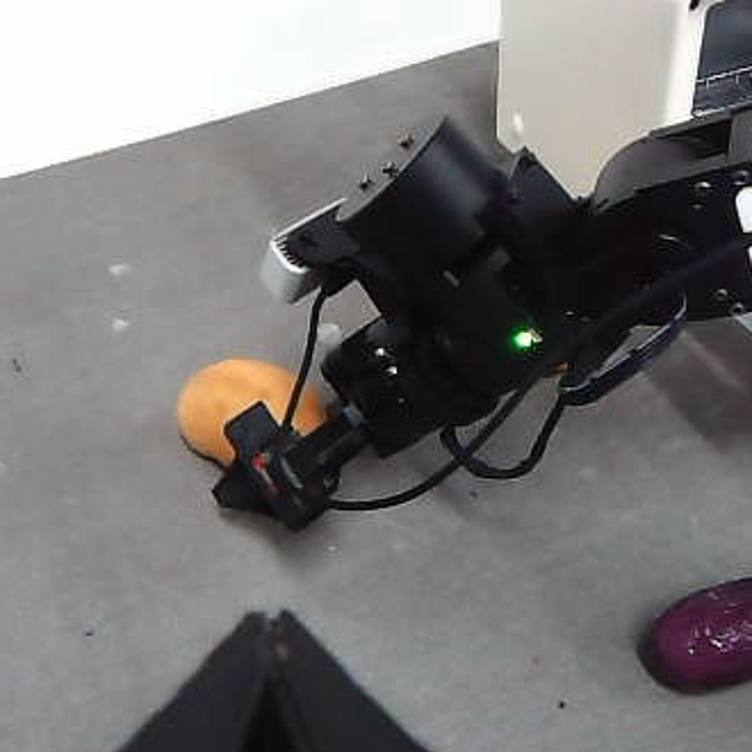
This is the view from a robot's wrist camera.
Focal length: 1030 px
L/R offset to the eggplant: Right by 196 millimeters.
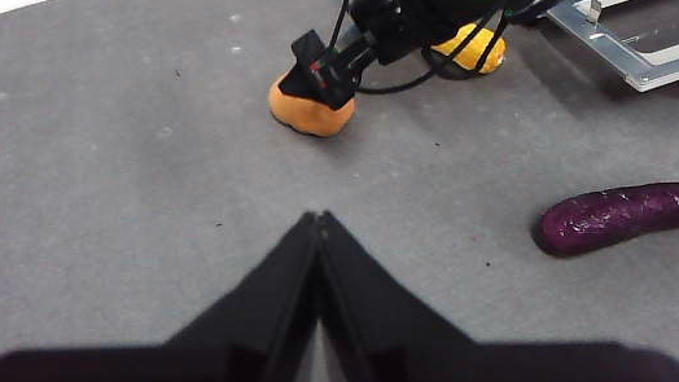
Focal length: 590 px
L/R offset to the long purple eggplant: Right by 198 millimeters.
